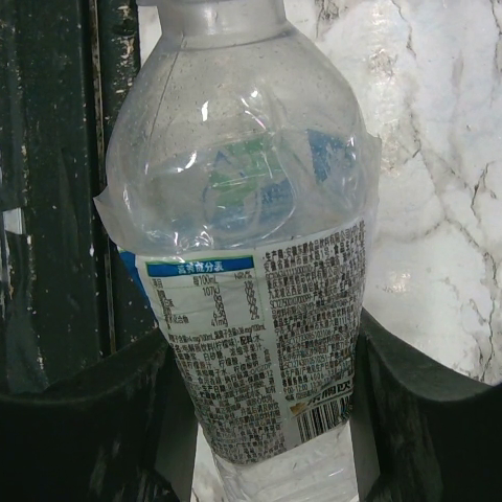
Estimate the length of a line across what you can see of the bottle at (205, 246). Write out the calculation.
Real span: about 5.4 cm
Opposite edges: (114, 240), (367, 258)
Apparent span = sqrt((367 - 114)^2 + (258 - 240)^2) = 254 px
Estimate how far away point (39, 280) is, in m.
0.26
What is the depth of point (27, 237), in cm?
25.7
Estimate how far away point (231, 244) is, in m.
0.08
